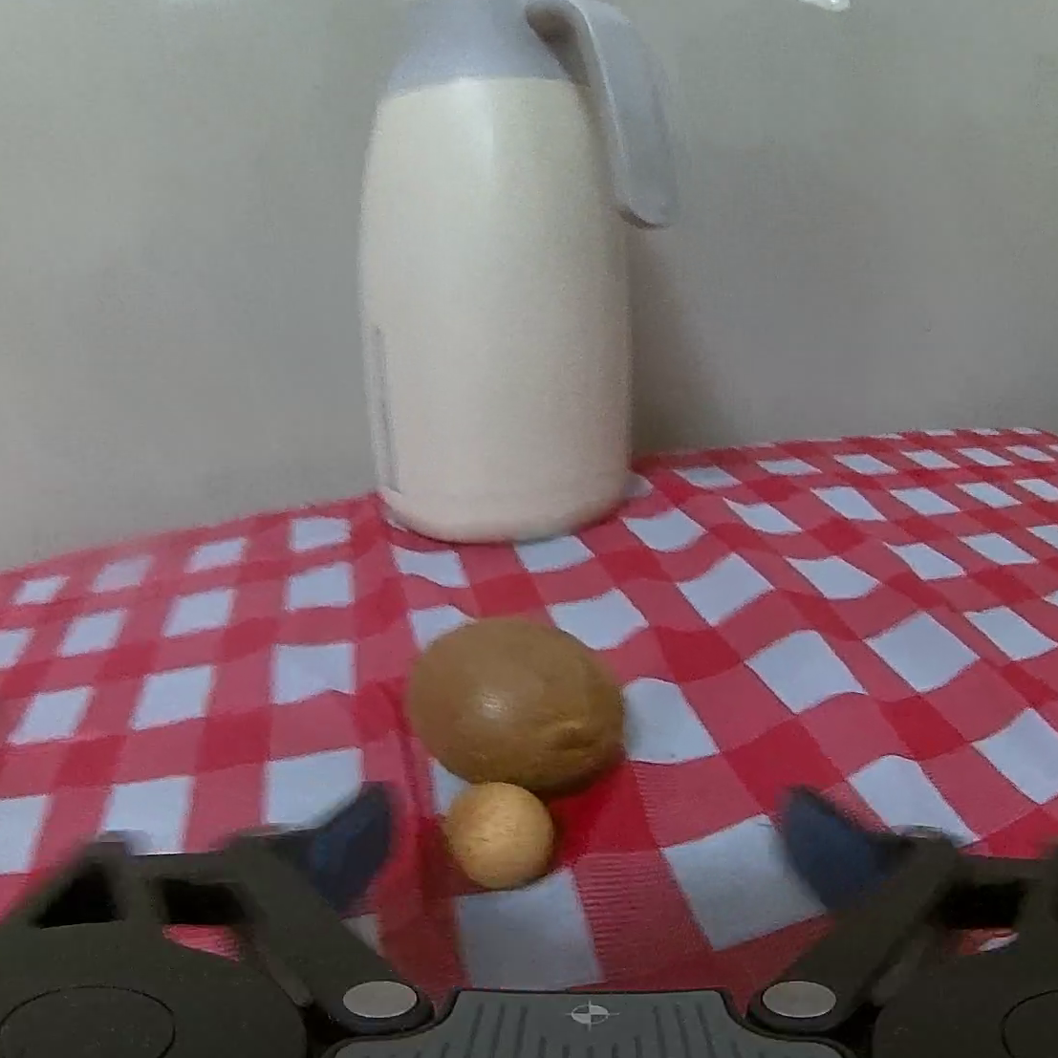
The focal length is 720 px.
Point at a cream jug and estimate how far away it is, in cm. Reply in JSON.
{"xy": [495, 313], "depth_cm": 26.3}
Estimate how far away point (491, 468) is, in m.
0.296
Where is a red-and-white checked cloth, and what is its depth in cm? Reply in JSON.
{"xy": [926, 649], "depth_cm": 23.7}
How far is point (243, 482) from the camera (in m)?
0.388
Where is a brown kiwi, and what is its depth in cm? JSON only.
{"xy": [517, 704], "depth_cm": 16.7}
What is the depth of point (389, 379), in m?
0.286
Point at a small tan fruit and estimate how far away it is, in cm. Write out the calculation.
Location: (499, 832)
Opposite edges: (445, 842), (554, 830)
Size in pixels = sqrt((554 - 445)^2 + (842 - 830)^2) = 110 px
Physical size: about 2.5 cm
Depth = focal length * physical size / size in pixels = 720 * 2.5 / 110 = 16.4 cm
